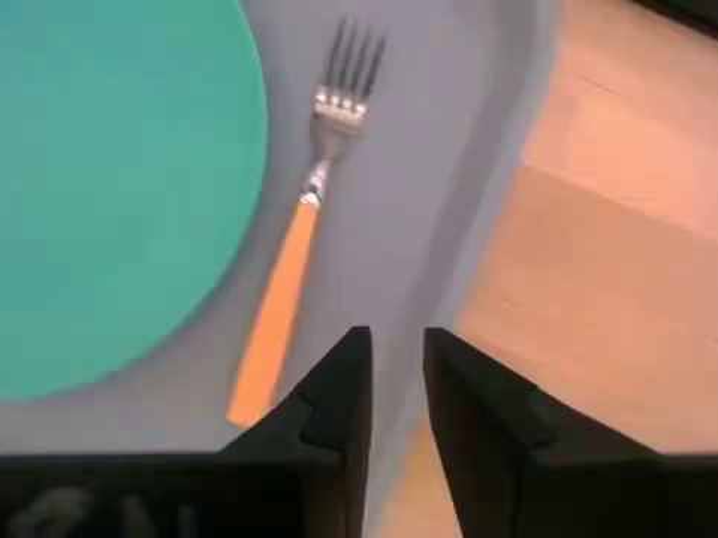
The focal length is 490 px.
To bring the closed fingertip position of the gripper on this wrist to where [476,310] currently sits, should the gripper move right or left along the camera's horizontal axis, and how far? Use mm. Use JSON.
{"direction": "right", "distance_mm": 50}

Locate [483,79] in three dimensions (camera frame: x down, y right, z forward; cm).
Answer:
(-9.6, 6.3, 24.6)

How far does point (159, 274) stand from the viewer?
9.02 inches

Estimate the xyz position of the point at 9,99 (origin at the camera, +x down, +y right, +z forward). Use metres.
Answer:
(-0.080, -0.165, 0.228)

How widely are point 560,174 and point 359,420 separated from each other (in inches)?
8.23

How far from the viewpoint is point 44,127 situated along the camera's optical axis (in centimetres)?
22.9

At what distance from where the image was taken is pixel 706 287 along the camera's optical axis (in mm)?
257

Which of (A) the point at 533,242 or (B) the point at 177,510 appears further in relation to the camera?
(A) the point at 533,242

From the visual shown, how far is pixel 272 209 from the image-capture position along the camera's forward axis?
0.24 m

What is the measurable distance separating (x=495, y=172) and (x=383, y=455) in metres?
0.15

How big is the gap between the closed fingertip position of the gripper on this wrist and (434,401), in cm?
1.5

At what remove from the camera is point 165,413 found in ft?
0.79

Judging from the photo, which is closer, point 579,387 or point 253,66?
point 253,66

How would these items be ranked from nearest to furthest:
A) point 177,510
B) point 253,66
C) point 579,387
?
point 177,510 → point 253,66 → point 579,387

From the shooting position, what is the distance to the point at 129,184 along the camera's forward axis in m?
0.23

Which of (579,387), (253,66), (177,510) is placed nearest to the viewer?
(177,510)

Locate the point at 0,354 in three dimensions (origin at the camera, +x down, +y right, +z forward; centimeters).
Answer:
(4.0, -16.8, 22.5)

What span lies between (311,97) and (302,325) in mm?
113

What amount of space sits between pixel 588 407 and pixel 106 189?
266 mm

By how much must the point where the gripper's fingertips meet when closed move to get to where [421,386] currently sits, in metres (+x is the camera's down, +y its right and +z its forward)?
(0.038, 0.020, 0.126)

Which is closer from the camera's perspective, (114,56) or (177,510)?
(177,510)

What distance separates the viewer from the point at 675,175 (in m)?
0.25

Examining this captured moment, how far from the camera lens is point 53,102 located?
0.23 metres

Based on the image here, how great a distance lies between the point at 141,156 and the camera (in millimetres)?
231

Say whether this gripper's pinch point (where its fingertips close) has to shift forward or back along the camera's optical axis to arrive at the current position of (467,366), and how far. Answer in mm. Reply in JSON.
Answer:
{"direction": "back", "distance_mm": 26}

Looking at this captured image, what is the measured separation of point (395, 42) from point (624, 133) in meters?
0.13

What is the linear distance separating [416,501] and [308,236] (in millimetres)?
146
